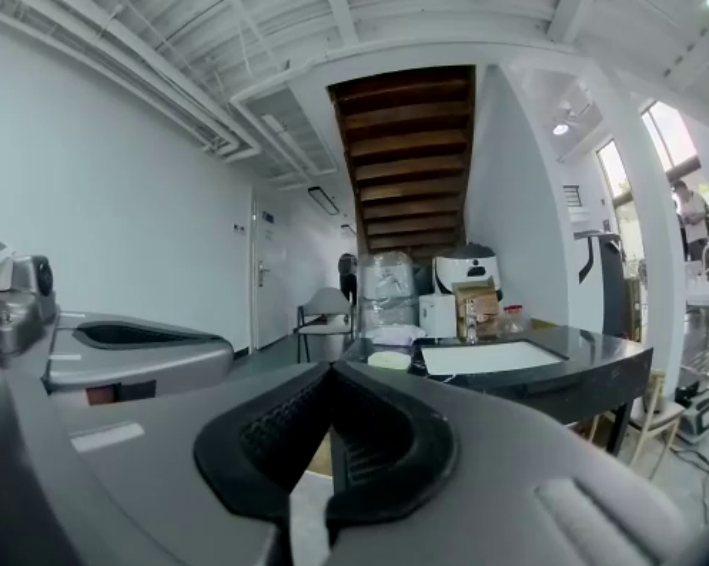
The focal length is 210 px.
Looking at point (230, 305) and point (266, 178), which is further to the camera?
point (266, 178)

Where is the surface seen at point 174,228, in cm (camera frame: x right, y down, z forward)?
(-156.2, -44.2, 146.5)

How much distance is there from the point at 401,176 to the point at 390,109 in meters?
0.738

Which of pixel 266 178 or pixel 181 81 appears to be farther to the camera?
pixel 266 178

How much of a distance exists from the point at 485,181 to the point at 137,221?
9.927 feet

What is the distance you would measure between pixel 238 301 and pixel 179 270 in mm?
844

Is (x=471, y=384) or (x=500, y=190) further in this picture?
(x=500, y=190)

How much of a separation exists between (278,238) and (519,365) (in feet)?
10.261

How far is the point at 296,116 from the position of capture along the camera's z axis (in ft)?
6.130

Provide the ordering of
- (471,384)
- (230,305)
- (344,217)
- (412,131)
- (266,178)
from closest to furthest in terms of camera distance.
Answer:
(471,384), (412,131), (230,305), (266,178), (344,217)

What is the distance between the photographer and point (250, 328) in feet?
8.064

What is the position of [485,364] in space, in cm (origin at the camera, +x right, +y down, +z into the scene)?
(41.3, 26.1, 62.3)

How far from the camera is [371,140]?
1.910 metres

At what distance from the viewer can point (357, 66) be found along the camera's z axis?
114.1 cm

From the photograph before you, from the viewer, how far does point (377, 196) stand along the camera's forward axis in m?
2.371

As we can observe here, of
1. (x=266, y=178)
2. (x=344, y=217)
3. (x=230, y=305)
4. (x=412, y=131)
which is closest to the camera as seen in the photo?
(x=412, y=131)

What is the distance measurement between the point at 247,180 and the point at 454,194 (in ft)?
8.617

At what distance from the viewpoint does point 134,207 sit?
1085 mm

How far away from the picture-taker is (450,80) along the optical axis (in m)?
1.309

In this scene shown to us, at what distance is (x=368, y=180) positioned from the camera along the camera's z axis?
2.256m

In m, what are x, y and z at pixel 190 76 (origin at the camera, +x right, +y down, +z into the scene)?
(-1.379, -1.755, 1.024)

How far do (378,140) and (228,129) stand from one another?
5.040 ft

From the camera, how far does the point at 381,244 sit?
3.057m
